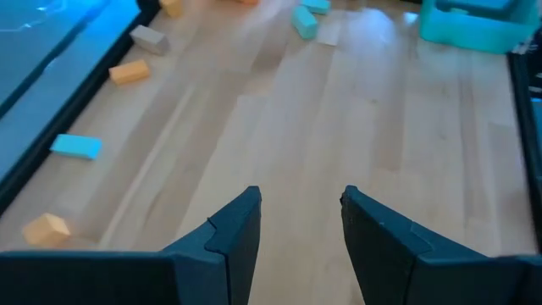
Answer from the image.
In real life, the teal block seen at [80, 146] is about 2.7 in long.
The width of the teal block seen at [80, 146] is 1.3 in.
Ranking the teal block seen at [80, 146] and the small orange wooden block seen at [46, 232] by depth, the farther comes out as the teal block.
